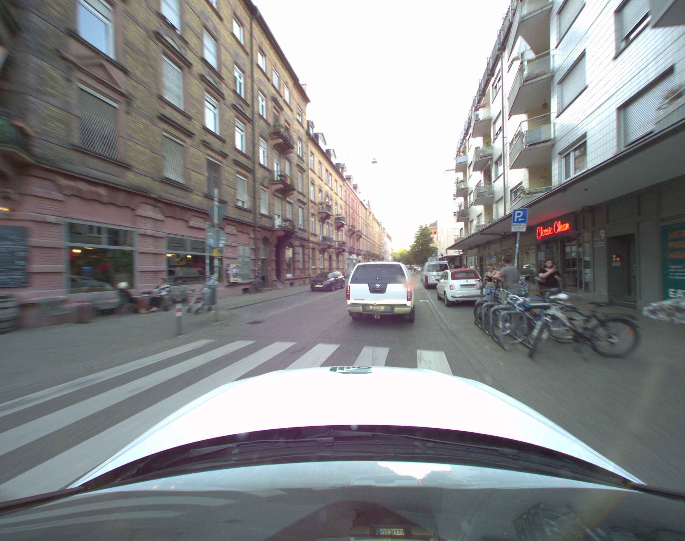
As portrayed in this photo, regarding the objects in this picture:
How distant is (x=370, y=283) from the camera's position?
22.0ft

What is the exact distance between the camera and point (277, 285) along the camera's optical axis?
19502 mm

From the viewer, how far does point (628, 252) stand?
27.0 ft

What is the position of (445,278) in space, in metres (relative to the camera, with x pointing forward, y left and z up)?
(10.93, -4.21, -0.41)

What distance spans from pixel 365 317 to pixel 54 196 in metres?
9.62

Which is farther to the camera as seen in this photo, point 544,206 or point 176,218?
point 176,218

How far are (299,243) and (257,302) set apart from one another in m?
12.2

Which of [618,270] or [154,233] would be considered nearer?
[618,270]

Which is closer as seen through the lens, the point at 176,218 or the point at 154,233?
the point at 154,233

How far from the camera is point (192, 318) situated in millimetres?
8412

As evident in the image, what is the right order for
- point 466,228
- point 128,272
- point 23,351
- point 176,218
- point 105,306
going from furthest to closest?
point 466,228 > point 176,218 > point 128,272 > point 105,306 > point 23,351

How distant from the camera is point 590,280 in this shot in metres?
9.31

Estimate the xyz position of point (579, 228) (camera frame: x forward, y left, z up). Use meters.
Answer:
(9.80, -8.86, 1.51)

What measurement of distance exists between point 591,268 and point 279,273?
18464mm

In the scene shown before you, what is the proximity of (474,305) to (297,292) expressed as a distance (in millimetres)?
12328

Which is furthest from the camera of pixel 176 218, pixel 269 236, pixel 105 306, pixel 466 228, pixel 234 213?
pixel 466 228

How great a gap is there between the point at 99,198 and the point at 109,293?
3132 millimetres

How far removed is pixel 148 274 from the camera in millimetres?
10014

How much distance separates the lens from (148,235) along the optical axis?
33.1 feet

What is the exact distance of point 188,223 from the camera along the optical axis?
1202cm

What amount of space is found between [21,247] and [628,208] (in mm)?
17021

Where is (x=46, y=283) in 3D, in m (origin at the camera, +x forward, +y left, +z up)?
(7.23, 8.49, -0.39)

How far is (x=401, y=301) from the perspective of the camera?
6.47 metres
